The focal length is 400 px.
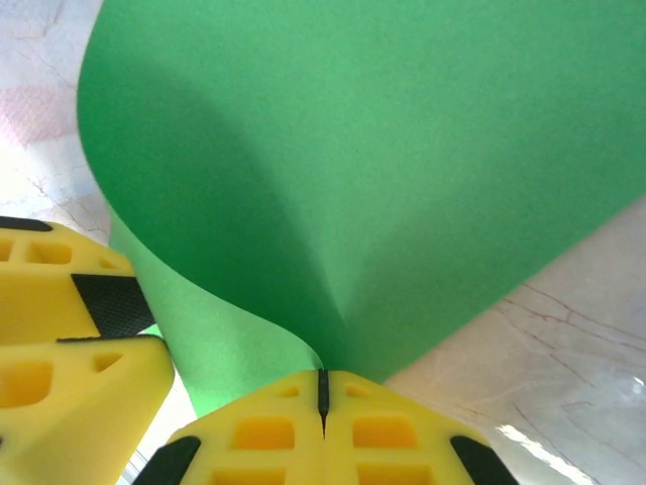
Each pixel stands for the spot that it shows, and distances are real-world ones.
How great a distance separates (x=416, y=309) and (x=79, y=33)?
0.112 m

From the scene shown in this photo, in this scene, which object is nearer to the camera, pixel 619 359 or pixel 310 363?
pixel 619 359

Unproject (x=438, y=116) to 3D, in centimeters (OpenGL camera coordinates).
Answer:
(1.9, 2.0, -6.1)

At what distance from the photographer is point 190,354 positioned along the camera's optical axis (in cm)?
10.5

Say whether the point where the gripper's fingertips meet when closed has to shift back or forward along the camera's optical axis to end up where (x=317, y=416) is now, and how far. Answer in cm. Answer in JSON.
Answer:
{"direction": "back", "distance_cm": 2.4}

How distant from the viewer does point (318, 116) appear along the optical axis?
0.240 feet

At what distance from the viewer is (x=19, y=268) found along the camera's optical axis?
0.318ft

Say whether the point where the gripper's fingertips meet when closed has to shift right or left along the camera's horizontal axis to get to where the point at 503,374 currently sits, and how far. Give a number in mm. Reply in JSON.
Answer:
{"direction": "right", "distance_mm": 33}

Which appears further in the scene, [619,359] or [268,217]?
[268,217]

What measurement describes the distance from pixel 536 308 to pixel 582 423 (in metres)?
0.023

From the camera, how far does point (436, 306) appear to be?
75 mm

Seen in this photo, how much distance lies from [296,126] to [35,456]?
72 millimetres

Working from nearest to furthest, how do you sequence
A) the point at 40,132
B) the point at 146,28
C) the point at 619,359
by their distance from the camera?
the point at 619,359
the point at 146,28
the point at 40,132

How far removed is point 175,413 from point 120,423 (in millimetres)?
100

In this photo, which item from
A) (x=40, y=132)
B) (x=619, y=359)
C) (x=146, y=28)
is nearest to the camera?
(x=619, y=359)

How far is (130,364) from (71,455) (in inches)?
0.75

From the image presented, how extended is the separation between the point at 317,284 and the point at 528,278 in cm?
4.2

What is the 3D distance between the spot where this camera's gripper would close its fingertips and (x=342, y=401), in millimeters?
19

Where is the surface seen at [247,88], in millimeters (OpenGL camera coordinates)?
(-14, 31, -80)

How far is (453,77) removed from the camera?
5.8 cm

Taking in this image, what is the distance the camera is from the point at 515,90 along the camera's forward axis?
0.054 meters

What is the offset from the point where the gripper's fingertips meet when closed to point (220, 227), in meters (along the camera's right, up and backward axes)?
(-0.026, 0.039, -0.005)

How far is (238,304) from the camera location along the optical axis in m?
0.104

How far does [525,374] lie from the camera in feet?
0.234

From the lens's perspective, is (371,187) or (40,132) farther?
(40,132)

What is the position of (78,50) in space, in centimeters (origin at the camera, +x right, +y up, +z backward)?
(-6.7, 5.4, -10.9)

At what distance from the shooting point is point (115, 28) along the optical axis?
0.302 ft
